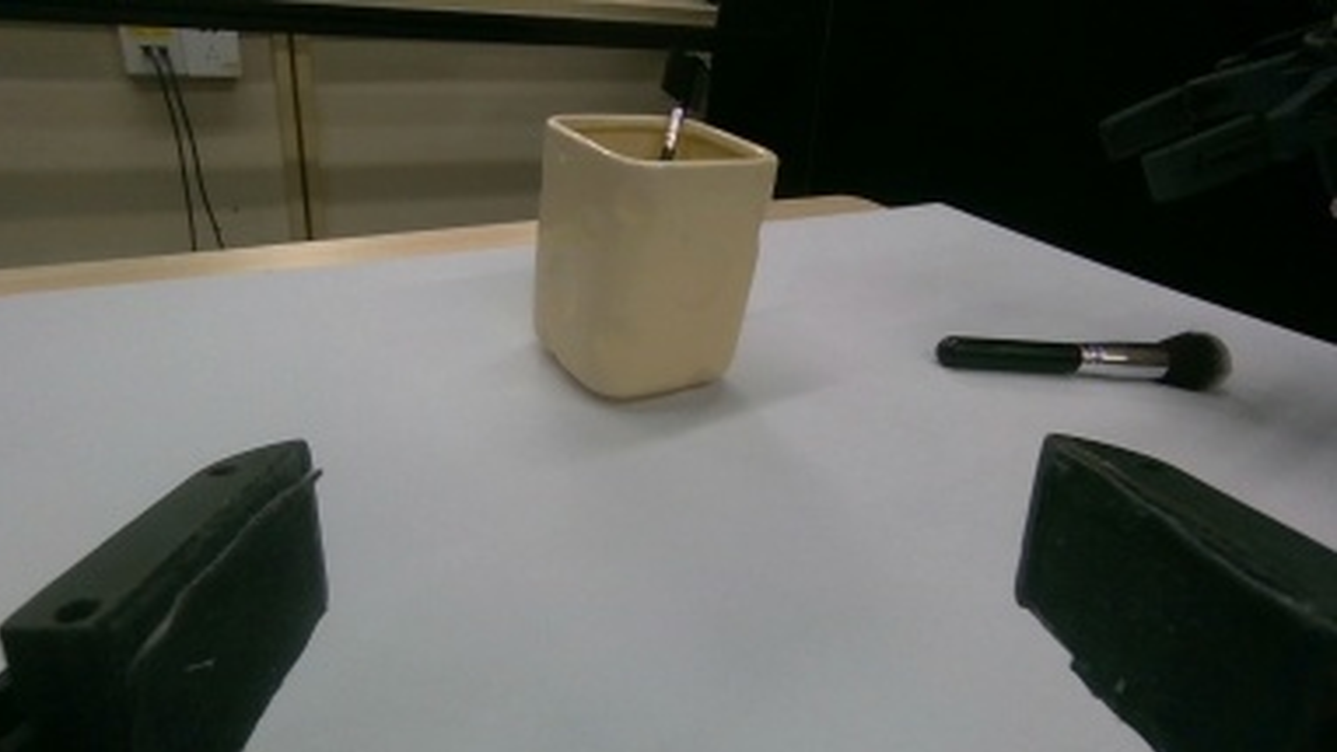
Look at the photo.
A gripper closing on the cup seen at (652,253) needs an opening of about ten centimetres.
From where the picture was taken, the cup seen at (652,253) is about thirty centimetres away.
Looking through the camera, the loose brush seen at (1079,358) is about forty-one centimetres away.
